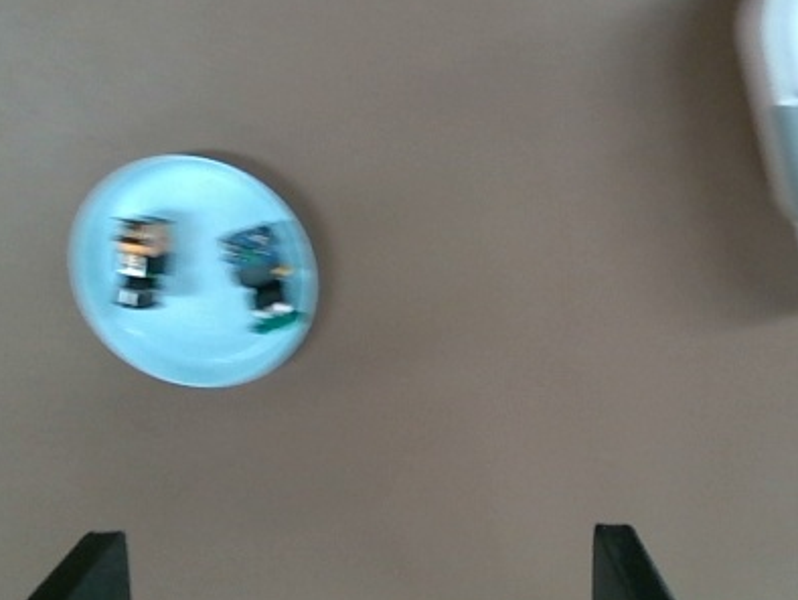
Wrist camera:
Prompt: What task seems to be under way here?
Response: Possibly picking up or placing small objects

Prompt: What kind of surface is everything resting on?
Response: A plain brownish-grey surface

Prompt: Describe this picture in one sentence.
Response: A blurry view looking down at a round light-blue plate or dish holding two small, multicoloured objects on a plain brownish surface, with two dark gripper fingertips at the bottom edge and part of a pale object at the upper right.

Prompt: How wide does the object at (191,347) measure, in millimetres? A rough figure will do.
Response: 191 mm.

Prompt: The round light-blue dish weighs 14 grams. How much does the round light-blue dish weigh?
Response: 14 grams

